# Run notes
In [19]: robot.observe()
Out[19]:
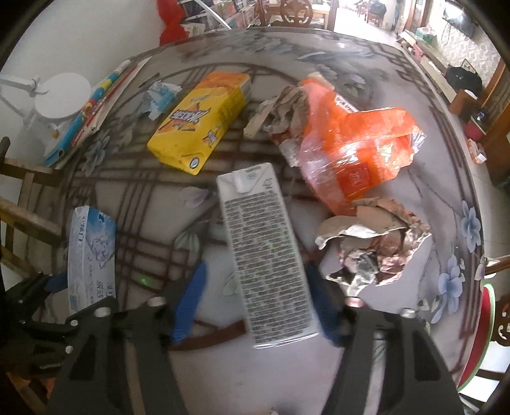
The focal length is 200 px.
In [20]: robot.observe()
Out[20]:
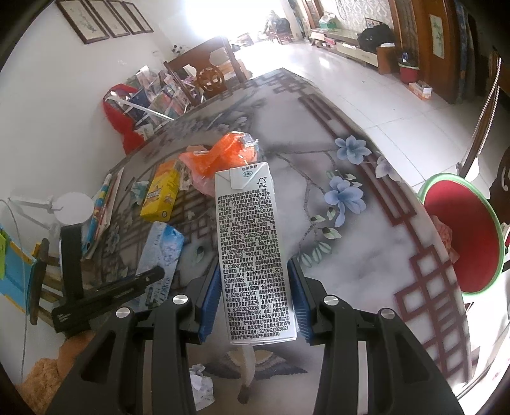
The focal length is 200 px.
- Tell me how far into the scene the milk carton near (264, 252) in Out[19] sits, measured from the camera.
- approx. 10.7cm
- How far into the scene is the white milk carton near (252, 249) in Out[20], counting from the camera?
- approx. 11.0cm
